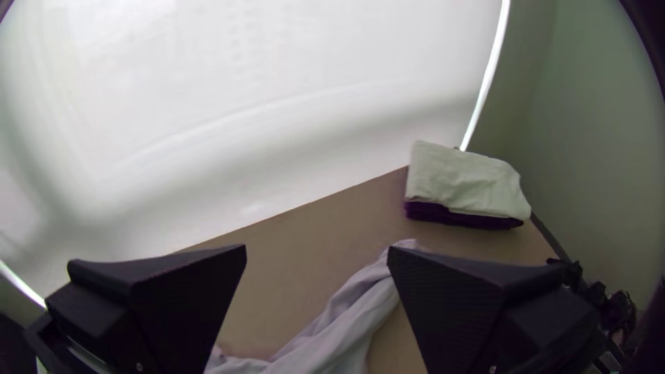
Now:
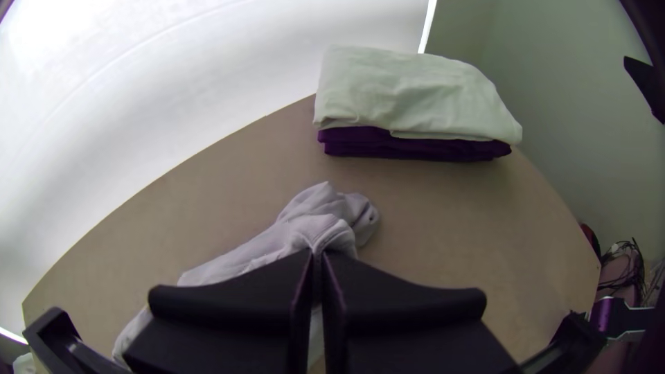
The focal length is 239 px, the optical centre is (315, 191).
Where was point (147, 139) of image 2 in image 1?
[276, 181]
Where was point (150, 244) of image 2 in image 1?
[280, 259]
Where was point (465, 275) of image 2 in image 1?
hidden
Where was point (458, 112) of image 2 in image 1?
[491, 199]
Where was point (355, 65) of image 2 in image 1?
[433, 160]
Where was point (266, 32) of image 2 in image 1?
[373, 120]
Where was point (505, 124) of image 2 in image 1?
[520, 207]
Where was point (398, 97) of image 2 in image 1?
[457, 187]
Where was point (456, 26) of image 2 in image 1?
[500, 110]
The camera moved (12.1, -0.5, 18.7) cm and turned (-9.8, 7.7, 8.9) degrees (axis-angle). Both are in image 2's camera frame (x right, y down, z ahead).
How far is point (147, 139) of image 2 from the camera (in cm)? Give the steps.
In image 1: (276, 181)
Lens distortion: too large to triangulate
Depth ~ 33.7 cm
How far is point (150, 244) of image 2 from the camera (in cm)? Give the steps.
In image 1: (280, 259)
Lens distortion: too large to triangulate
Depth ~ 28.0 cm
